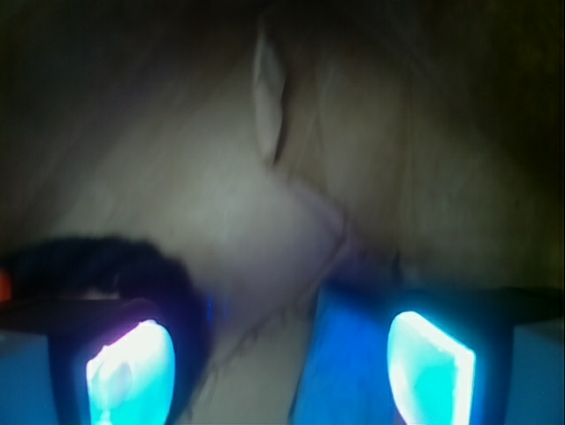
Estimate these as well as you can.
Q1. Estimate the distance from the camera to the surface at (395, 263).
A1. approx. 8.9 centimetres

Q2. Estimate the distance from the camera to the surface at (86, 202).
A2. approx. 9.5 centimetres

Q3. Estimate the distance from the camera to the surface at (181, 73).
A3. approx. 8.9 centimetres

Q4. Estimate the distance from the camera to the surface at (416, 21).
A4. approx. 7.9 centimetres

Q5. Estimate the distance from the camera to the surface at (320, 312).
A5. approx. 7.9 centimetres

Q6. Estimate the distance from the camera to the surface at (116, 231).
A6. approx. 9.6 centimetres

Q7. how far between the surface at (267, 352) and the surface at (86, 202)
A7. approx. 7.8 centimetres

